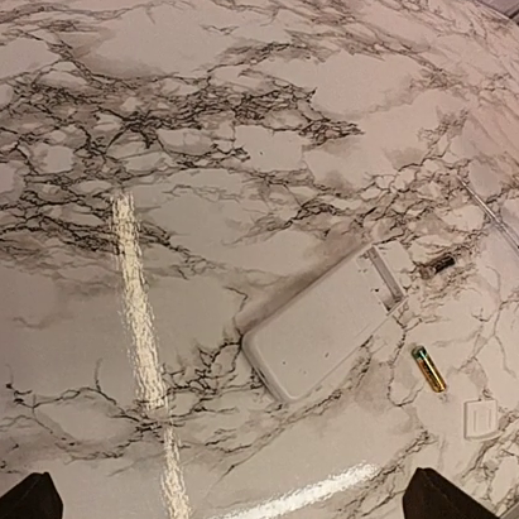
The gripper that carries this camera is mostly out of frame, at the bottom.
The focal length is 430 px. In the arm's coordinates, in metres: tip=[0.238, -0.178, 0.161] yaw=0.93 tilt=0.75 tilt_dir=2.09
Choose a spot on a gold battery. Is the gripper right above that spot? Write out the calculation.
Gold battery: pixel (419, 354)
Where the gripper would land: (142, 437)
Gap right in the picture ≈ 0.209 m
Gap up in the picture ≈ 0.047 m
Picture right, in the arm's axes = (cos(yaw), sin(yaw)) = (cos(0.93), sin(0.93)) = (0.598, 0.802)
Picture up, in the arm's axes = (-sin(yaw), cos(yaw)) = (-0.802, 0.598)
Move = gap right × picture right + gap up × picture up = 0.209 × (0.598, 0.802) + 0.047 × (-0.802, 0.598) = (0.087, 0.196) m
Target = tip + move = (0.238, -0.178) + (0.087, 0.196) = (0.325, 0.018) m
Distance to move = √(0.087² + 0.196²) = 0.214 m
Lined up (within 0.02 m)? 0.214 ≥ 0.02, so no
